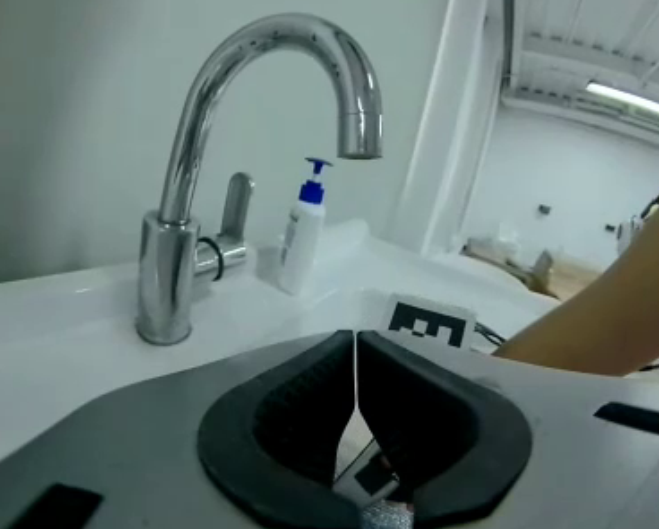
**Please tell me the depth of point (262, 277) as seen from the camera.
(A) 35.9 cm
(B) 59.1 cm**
A

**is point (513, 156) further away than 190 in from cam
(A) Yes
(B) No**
B

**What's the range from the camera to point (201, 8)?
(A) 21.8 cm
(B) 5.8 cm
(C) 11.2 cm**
A

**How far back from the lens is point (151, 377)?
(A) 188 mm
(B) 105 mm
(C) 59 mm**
A

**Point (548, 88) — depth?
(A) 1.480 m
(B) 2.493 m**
B

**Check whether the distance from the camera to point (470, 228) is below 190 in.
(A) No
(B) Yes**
B

